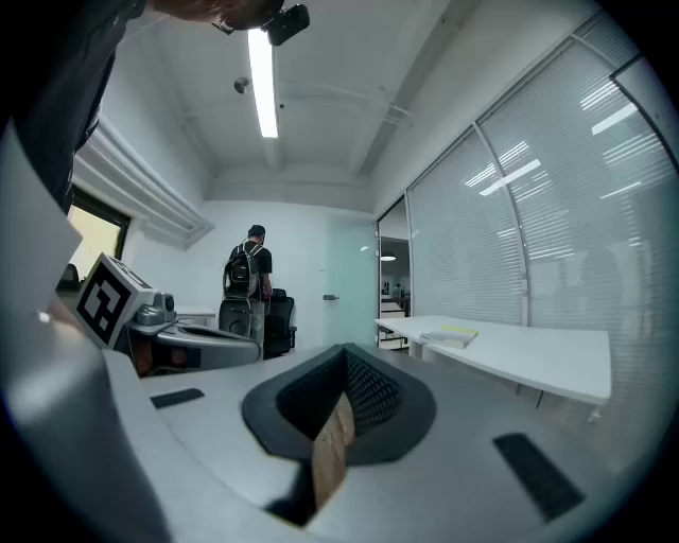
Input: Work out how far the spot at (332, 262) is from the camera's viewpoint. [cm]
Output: 242.1
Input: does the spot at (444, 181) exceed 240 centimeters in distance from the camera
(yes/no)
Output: no
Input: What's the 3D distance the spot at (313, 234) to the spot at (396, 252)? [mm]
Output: 1675
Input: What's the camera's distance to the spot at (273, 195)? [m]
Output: 2.462
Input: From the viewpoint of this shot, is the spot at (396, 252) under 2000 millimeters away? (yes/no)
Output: no
